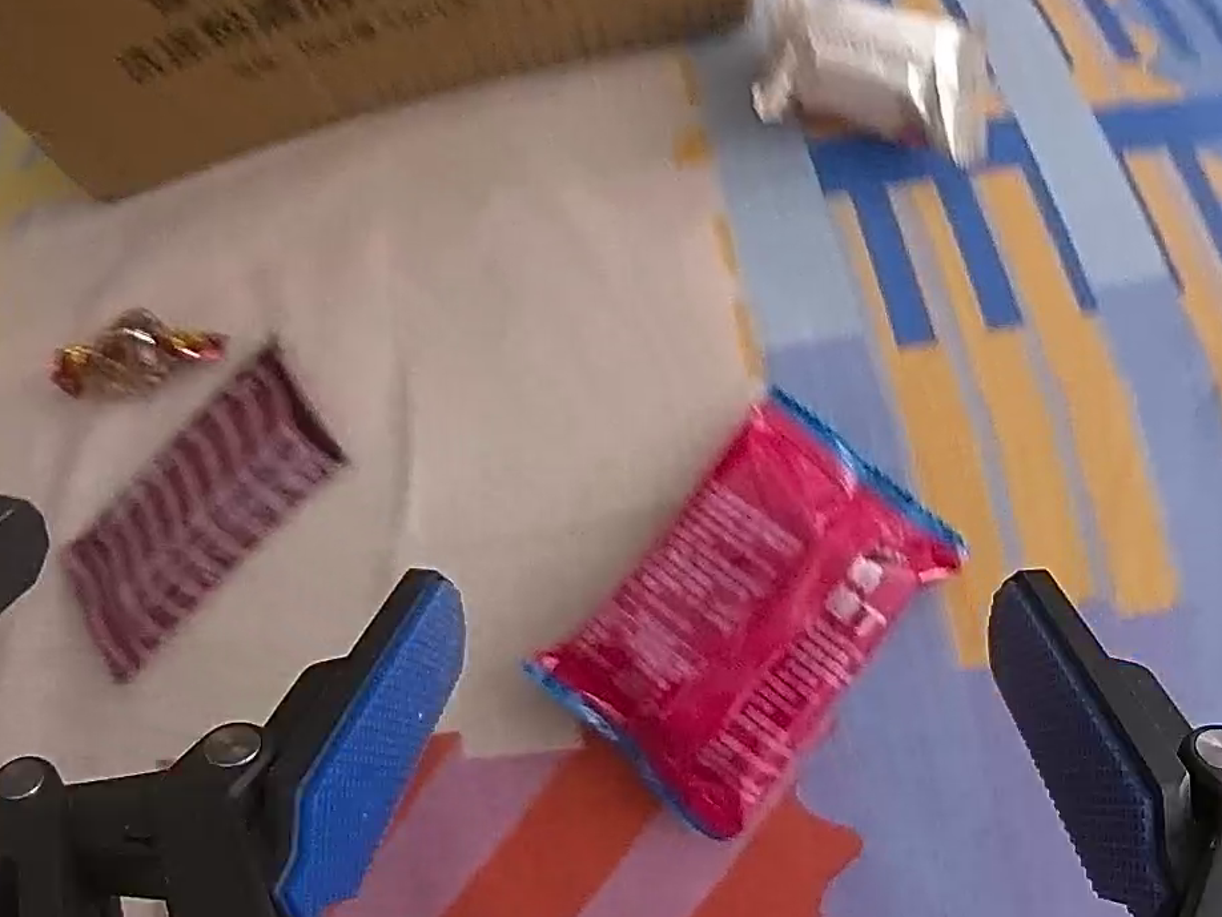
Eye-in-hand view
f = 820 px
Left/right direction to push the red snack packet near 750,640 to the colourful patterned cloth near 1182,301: right.
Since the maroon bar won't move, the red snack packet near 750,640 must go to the left in the image to meet it.
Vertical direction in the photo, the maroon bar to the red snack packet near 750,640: down.
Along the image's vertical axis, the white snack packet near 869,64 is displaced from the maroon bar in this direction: up.
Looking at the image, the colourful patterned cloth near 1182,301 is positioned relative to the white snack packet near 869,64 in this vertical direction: down.
